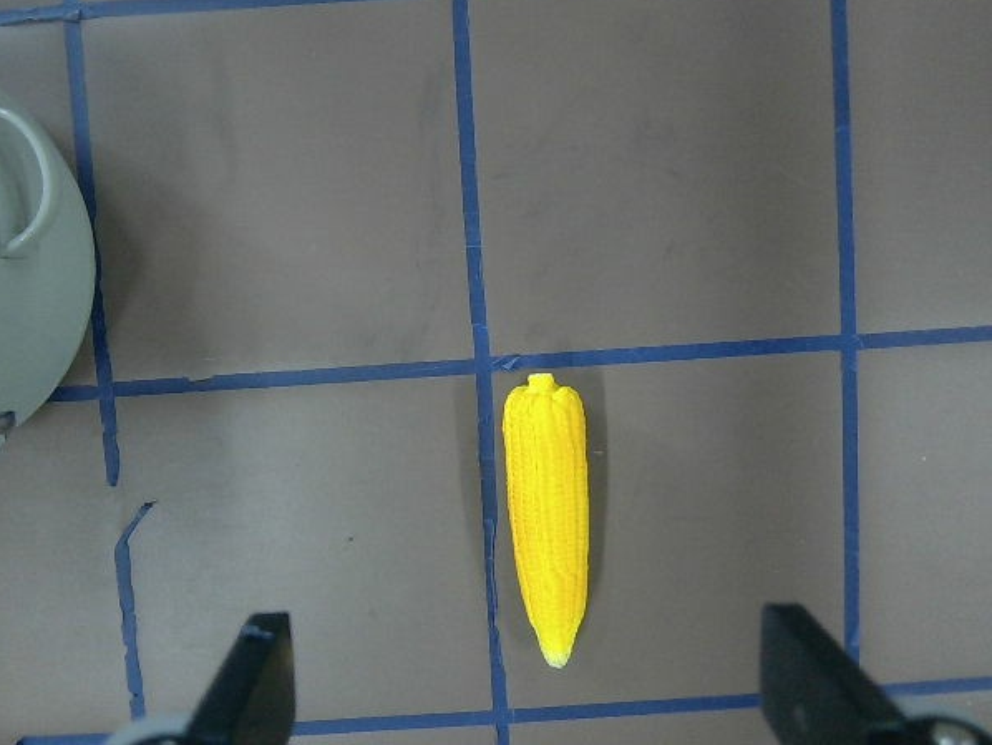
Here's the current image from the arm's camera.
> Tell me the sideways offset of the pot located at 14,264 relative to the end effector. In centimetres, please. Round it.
24cm to the left
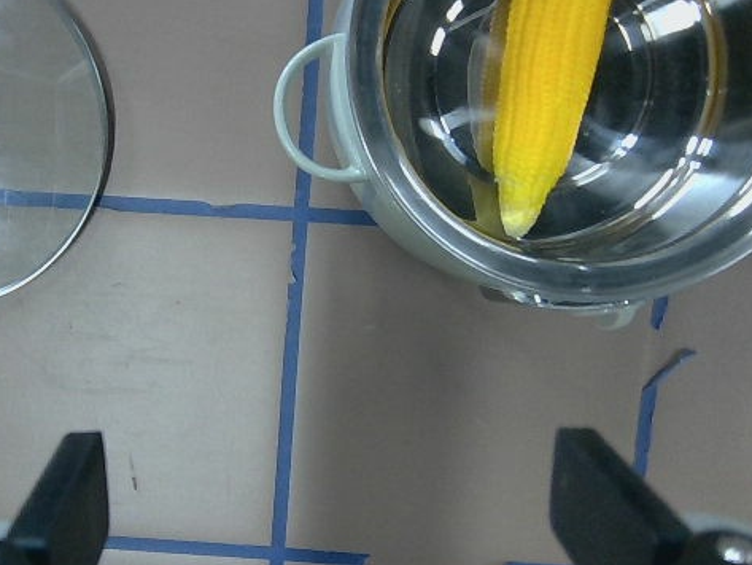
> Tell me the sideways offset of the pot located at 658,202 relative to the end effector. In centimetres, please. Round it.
19cm to the right
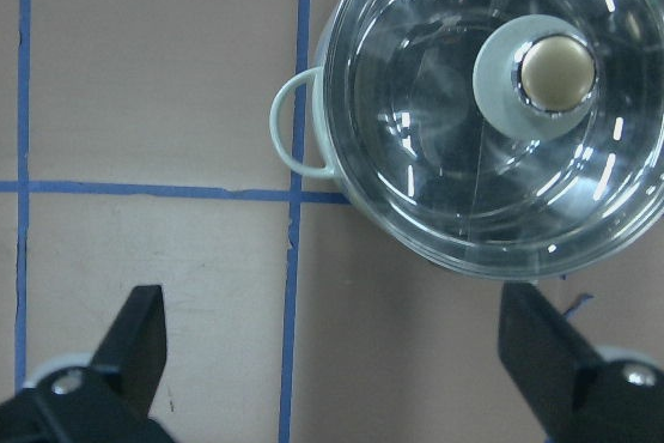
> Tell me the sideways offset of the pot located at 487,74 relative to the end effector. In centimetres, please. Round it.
9cm to the right
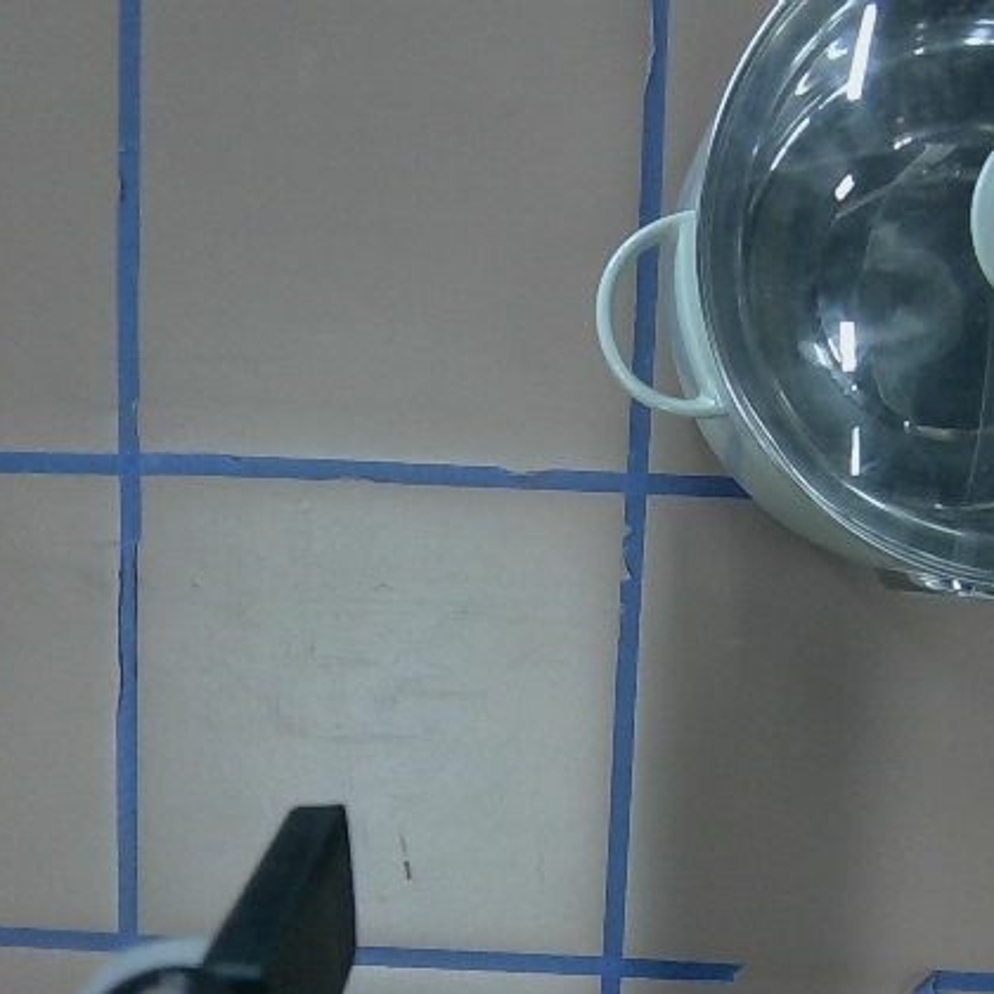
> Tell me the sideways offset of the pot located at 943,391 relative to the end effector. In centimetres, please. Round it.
13cm to the right
